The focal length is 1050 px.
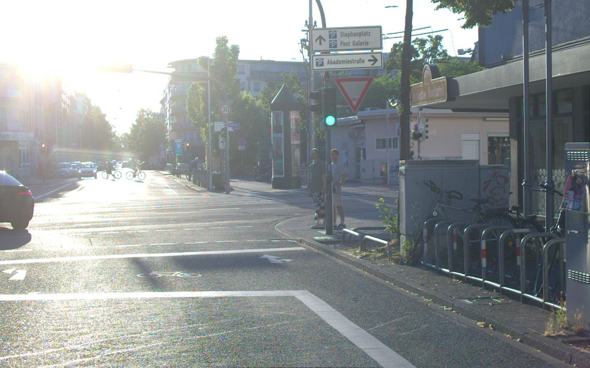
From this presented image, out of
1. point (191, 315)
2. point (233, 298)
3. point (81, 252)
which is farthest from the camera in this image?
point (81, 252)

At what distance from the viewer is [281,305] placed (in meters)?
11.7

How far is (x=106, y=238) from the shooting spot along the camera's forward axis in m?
21.9

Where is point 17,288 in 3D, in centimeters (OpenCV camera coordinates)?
(-341, 134, 1303)

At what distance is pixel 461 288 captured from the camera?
12446 mm

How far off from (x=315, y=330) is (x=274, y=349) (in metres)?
1.04

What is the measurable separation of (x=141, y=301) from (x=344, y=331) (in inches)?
111

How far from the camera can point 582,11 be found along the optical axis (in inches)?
813

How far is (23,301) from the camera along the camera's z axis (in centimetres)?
1182

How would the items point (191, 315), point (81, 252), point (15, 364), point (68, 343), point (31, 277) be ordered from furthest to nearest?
point (81, 252) → point (31, 277) → point (191, 315) → point (68, 343) → point (15, 364)

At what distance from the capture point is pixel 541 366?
8.13 metres

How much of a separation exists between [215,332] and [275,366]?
5.56 feet

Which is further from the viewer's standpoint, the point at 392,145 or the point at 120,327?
the point at 392,145

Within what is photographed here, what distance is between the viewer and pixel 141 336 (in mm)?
9443

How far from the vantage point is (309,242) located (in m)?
20.9

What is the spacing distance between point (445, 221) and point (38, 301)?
562 centimetres

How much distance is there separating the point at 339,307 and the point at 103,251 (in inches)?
305

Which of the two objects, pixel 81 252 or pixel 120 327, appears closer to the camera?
pixel 120 327

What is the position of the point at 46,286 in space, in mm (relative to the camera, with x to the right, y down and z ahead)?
(-3100, 1335, 13231)

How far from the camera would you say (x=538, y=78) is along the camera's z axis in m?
18.5

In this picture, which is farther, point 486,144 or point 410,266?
point 486,144

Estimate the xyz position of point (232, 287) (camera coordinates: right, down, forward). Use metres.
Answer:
(-0.76, 1.33, 13.14)

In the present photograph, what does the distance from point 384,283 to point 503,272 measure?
5.57 feet
